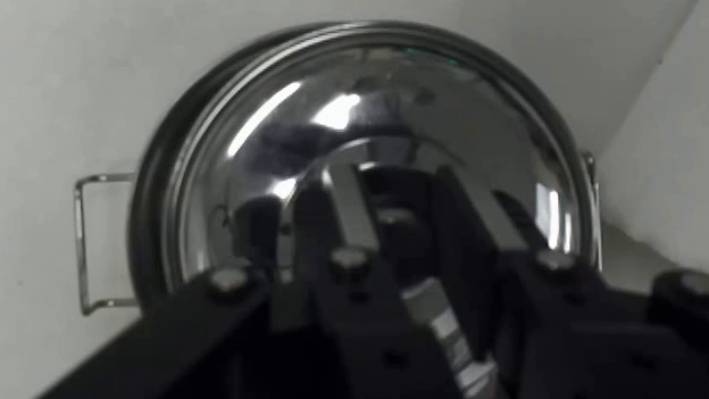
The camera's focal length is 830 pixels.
**So how far away from us is the spot at pixel (349, 59) in this picture?**
The camera is 20.0 cm from the spot at pixel (349, 59).

**Estimate the distance that separates the spot at pixel (438, 96) and the shiny domed lid located at (278, 118).**
Best guess: 3.9 cm.

**Depth difference? the spot at pixel (438, 96) vs. the spot at pixel (658, 332).**
9.0 cm more distance.

**How far away does the shiny domed lid located at (278, 118) sit from the point where this was shot?**
Roughly 19.8 cm from the viewpoint.

**How much distance separates the camera from the spot at pixel (705, 217)?**
Roughly 21.1 cm.

**From where the camera sits, does the spot at pixel (114, 384) lie nearer than the spot at pixel (3, 308)? (yes/no)**
Yes

